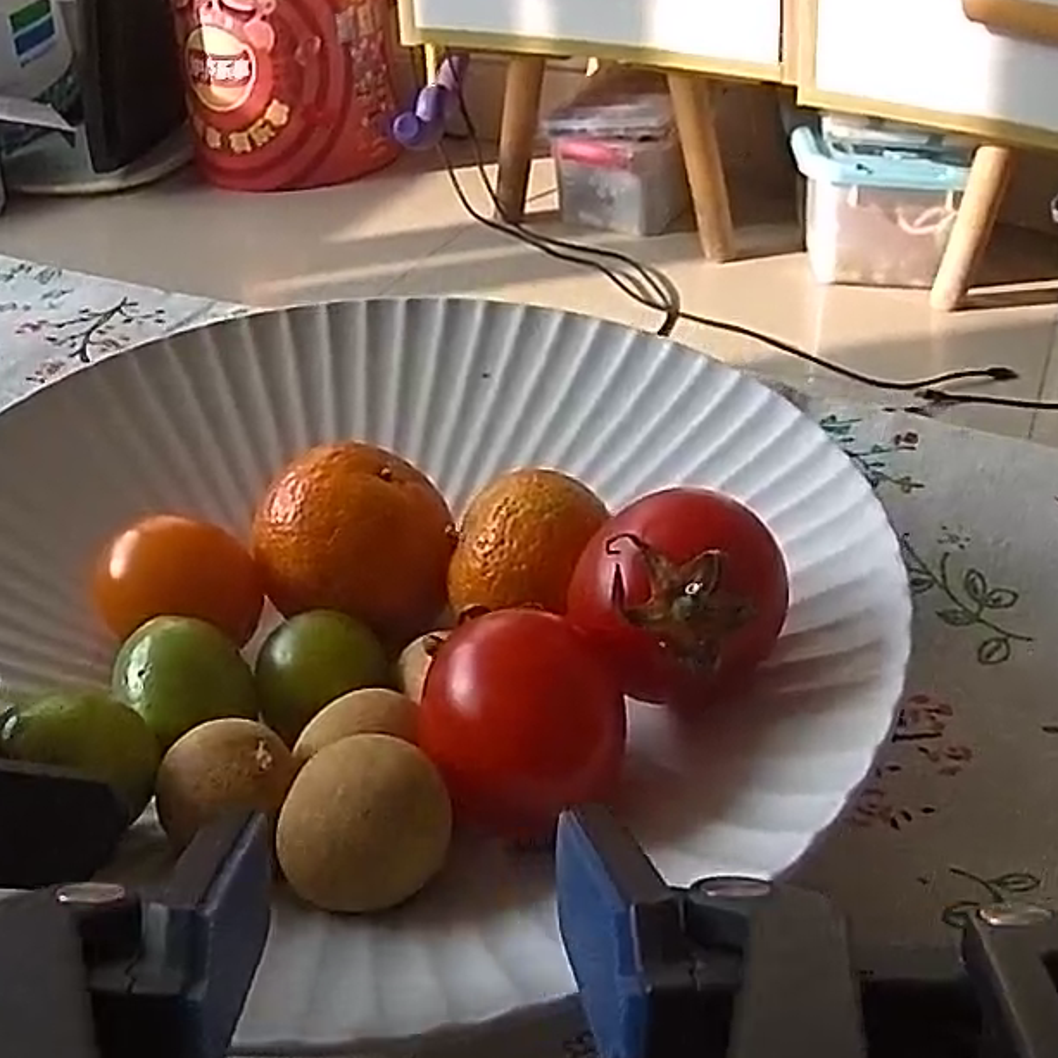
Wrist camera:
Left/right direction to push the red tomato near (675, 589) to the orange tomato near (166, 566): left.
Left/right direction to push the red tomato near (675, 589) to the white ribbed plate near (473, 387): left.
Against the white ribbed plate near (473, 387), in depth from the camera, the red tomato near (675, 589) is closer.
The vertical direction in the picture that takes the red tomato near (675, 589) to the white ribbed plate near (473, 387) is up.
